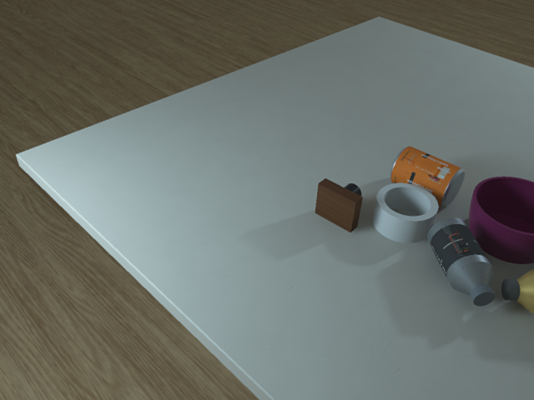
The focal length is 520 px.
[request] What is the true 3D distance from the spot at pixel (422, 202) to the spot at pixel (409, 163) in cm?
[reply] 8cm
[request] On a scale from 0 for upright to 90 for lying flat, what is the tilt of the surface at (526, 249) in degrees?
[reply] 9°
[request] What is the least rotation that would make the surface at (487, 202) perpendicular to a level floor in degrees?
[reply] 12°
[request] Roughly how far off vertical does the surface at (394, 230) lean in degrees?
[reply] 0°
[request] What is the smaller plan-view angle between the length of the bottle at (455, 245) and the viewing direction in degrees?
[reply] 8°
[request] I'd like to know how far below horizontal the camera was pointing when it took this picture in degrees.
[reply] 39°
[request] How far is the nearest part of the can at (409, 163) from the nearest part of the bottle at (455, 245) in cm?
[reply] 8cm
